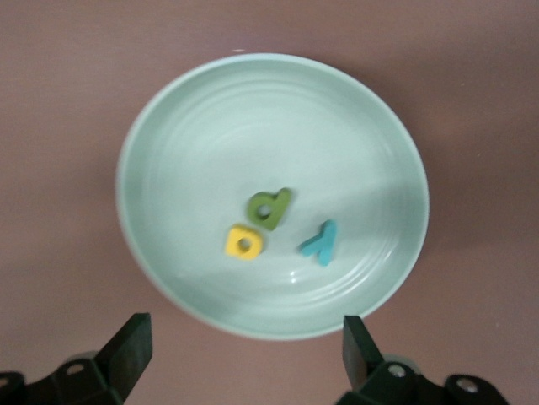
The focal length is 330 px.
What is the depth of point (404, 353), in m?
0.272
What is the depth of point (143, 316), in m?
0.142
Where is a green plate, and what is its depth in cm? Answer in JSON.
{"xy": [246, 126], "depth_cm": 20.8}
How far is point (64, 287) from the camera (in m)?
0.293
